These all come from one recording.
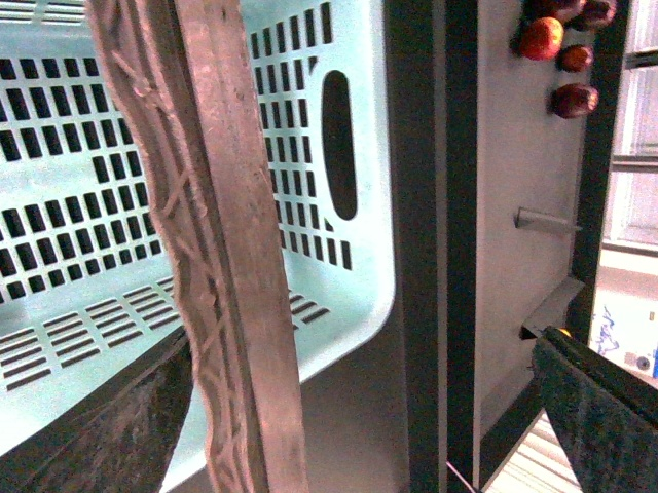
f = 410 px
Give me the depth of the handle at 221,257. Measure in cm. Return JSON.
{"value_cm": 9.1}

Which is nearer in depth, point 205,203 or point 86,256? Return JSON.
{"value": "point 205,203"}

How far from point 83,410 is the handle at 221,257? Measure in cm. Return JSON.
{"value_cm": 3.8}

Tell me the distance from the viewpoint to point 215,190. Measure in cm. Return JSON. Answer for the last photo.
{"value_cm": 8.7}

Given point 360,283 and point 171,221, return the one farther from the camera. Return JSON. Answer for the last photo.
{"value": "point 360,283"}

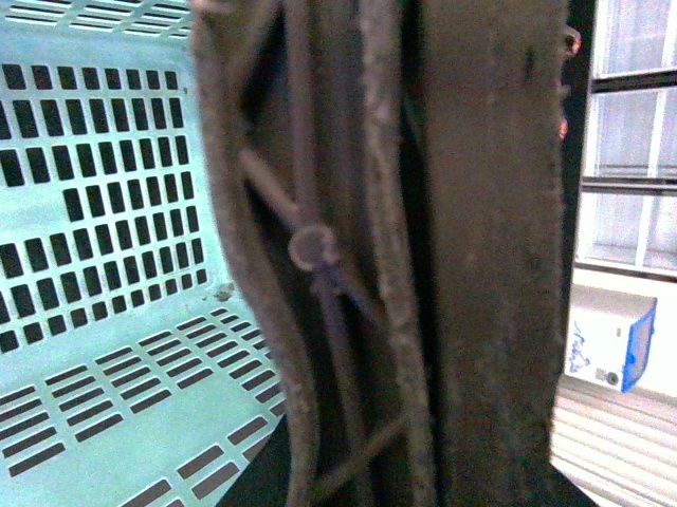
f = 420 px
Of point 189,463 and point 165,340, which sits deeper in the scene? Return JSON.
{"value": "point 165,340"}

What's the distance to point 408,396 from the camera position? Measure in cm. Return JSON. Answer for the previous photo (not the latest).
{"value_cm": 72.1}

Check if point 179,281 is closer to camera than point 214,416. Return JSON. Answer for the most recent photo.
{"value": false}

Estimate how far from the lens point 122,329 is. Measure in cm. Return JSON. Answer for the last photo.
{"value_cm": 30.2}

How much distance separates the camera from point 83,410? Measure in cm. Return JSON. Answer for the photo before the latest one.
{"value_cm": 6.9}

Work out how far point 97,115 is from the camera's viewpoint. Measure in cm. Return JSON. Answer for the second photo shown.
{"value_cm": 26.5}

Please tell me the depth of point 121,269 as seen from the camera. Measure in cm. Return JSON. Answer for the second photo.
{"value_cm": 29.7}

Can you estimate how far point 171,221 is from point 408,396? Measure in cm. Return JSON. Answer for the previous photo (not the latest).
{"value_cm": 70.8}

